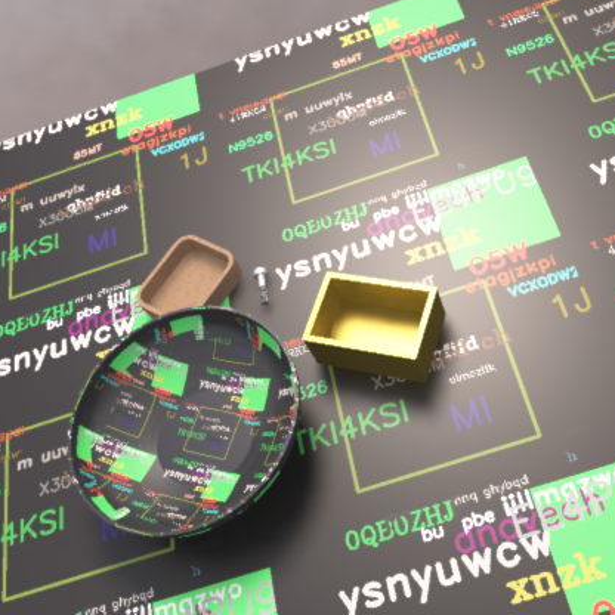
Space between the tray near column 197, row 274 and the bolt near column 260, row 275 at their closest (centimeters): 1.3 centimetres
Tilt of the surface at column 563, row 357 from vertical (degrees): 90 degrees
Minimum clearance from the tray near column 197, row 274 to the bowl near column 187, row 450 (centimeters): 1.4 centimetres
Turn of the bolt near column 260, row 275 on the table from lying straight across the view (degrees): 81 degrees
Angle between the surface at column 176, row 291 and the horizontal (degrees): 0 degrees
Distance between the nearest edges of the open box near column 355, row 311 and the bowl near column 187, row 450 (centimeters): 1.3 centimetres
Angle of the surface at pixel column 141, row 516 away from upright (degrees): 48 degrees
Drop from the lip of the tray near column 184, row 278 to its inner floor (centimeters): 1.5 centimetres
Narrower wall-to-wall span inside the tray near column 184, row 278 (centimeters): 5.2 centimetres
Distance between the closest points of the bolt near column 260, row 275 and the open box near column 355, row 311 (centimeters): 5.3 centimetres
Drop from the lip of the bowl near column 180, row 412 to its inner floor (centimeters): 4.2 centimetres
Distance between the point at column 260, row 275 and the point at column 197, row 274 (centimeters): 5.7 centimetres
